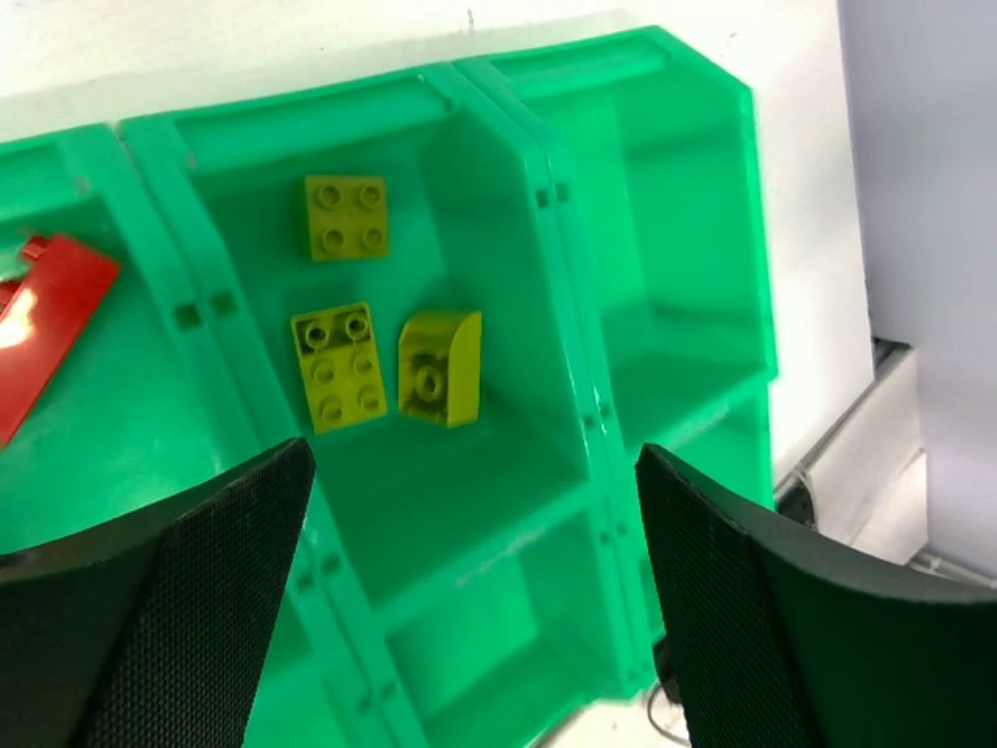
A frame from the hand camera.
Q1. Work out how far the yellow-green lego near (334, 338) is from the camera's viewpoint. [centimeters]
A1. around 24.4 centimeters

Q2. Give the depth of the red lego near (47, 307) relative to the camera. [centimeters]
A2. around 17.7 centimeters

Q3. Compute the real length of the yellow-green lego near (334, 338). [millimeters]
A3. around 47 millimeters

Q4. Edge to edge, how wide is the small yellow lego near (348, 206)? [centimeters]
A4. around 3.1 centimeters

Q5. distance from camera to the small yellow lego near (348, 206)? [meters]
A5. around 0.233 meters

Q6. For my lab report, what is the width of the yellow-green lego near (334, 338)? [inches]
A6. around 1.2 inches

